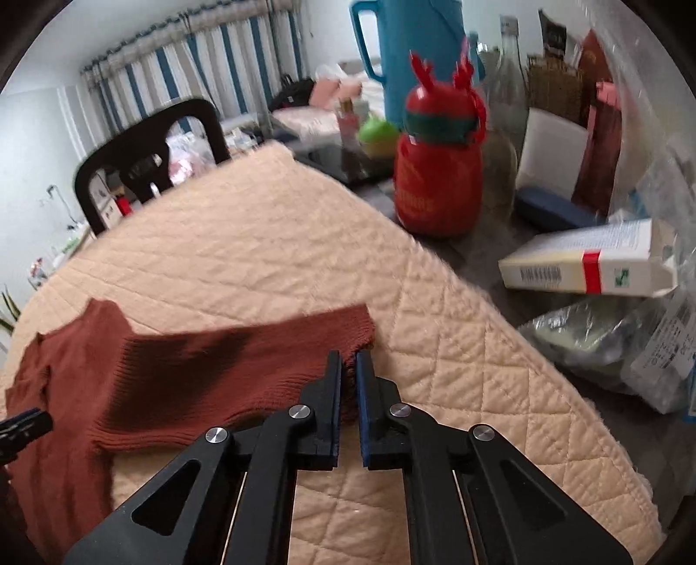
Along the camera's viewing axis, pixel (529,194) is 22.1 cm out.
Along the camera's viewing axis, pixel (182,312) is 19.7 cm out.
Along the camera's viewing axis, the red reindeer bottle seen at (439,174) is 17.8 cm out.
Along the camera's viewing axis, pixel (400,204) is 22.2 cm out.
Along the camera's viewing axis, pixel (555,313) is 12.7 cm out.
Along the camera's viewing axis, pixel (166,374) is 13.8 cm out.
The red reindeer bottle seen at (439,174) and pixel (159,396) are 25.1 cm apart.
